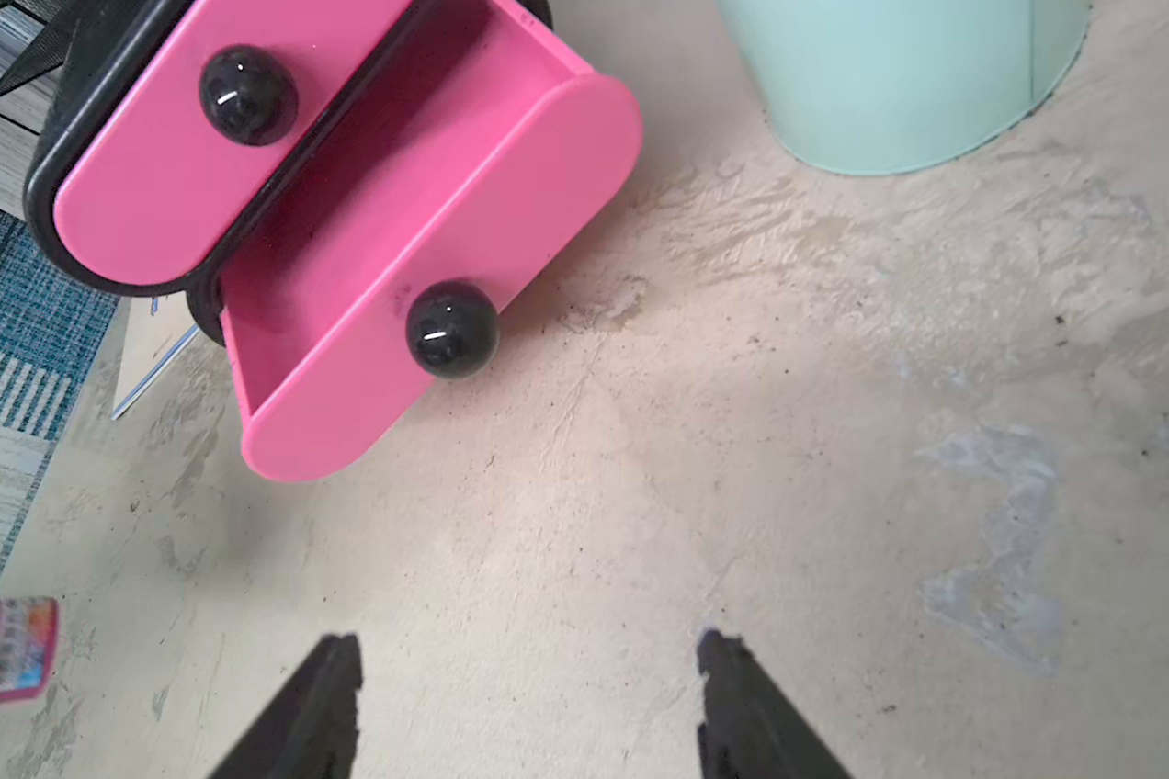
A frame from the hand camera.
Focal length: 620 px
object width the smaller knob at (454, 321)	2.9 cm
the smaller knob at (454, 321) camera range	19.5 cm
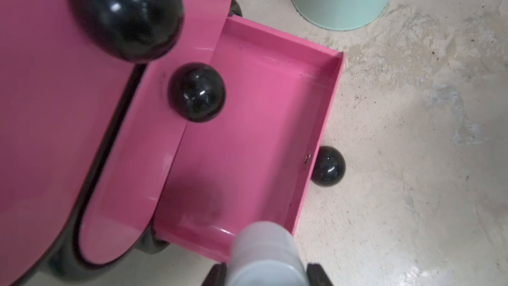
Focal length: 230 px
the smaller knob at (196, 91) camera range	11.4 cm
